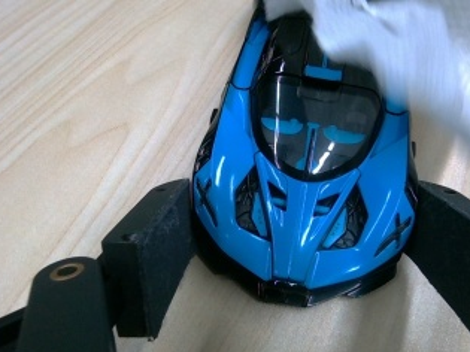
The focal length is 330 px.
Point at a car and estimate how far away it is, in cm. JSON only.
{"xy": [303, 182], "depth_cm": 8.4}
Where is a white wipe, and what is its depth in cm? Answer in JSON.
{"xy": [434, 46], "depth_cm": 9.1}
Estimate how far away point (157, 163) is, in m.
0.123
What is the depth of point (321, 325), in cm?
9.8
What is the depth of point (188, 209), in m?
0.088
